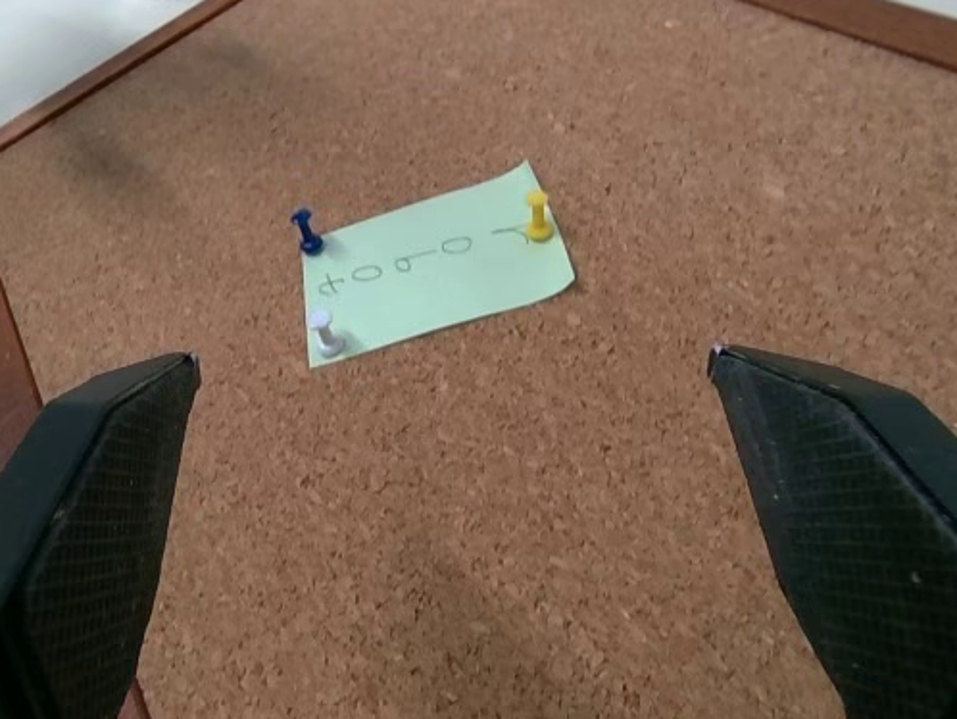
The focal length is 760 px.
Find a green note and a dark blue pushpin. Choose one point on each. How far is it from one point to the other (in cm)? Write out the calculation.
Green note: pixel (431, 266), depth: about 21.7 cm
Dark blue pushpin: pixel (310, 243), depth: about 23.4 cm
Difference in the image plane: about 3.7 cm
Depth difference = 23.4 - 21.7 = 1.7 cm
Distance = sqrt(difference in the image plane^2 + depth difference^2) = sqrt(3.7^2 + 1.7^2) = 4.1 cm
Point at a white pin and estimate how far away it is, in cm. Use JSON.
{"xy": [333, 343], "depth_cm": 20.8}
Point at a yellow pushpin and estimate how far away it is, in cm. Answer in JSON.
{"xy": [537, 229], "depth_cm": 21.1}
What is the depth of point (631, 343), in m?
0.182
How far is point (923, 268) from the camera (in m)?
0.171
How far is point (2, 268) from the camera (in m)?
0.288
